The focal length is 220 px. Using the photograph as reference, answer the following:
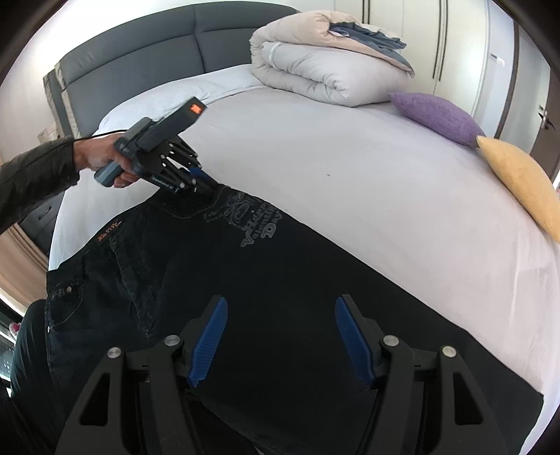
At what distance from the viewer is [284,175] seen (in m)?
0.367

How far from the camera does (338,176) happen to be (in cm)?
36.2

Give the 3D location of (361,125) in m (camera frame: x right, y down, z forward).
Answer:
(0.234, -0.332, 0.521)

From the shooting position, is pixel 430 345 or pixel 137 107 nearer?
pixel 430 345

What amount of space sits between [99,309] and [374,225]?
398 mm

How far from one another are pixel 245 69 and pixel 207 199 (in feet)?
3.540

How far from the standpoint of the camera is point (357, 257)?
0.835 feet

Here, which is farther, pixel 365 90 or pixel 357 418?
pixel 365 90

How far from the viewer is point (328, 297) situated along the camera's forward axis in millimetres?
212

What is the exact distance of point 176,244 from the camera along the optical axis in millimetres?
256

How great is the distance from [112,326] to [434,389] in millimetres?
295

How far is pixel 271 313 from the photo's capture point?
203 mm

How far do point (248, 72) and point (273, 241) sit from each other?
112.9 centimetres

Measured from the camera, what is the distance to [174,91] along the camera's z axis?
73.5 centimetres

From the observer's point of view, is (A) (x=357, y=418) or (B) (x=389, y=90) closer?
(A) (x=357, y=418)

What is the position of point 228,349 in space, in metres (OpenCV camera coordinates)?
(-0.047, 0.099, 0.178)

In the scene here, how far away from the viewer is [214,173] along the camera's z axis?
0.384 m

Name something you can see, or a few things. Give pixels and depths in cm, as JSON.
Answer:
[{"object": "bed", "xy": [350, 175], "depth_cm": 36.3}, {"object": "dark pants", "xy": [217, 280], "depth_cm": 22.5}]
